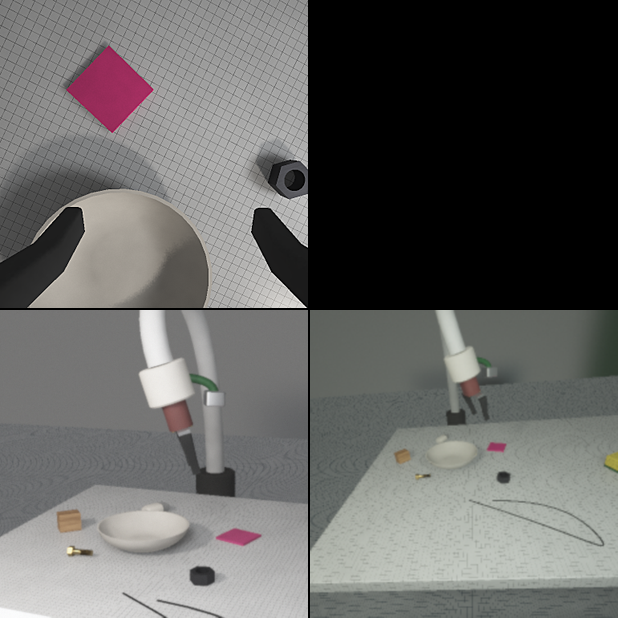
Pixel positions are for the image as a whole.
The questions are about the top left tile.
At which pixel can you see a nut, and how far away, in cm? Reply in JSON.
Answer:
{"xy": [298, 182], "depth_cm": 22.8}

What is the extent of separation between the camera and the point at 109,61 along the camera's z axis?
226 mm

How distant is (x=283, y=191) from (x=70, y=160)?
20.1cm

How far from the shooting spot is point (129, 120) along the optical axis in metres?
0.23

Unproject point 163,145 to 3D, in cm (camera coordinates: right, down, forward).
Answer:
(0.9, -0.8, 23.4)

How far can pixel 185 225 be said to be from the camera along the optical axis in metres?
0.21

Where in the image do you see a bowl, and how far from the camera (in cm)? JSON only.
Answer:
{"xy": [131, 256], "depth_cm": 23.6}

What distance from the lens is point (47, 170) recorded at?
9.28 inches

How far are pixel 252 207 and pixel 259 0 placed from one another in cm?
20.0

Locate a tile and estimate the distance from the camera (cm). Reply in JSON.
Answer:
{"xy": [110, 89], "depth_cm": 22.7}

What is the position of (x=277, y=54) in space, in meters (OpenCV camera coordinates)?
(0.120, -0.096, 0.229)

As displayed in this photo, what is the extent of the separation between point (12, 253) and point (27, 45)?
194 mm

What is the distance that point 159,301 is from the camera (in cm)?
23.5

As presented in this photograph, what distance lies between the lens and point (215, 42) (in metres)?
0.23

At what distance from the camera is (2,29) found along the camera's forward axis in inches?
9.00

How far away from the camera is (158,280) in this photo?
0.24 m

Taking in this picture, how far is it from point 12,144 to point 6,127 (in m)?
0.02
